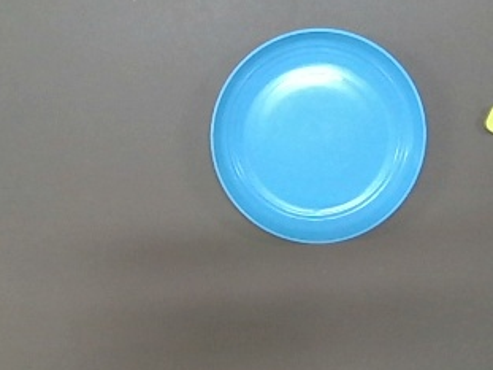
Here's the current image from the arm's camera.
the blue plate how wide -> 195 millimetres
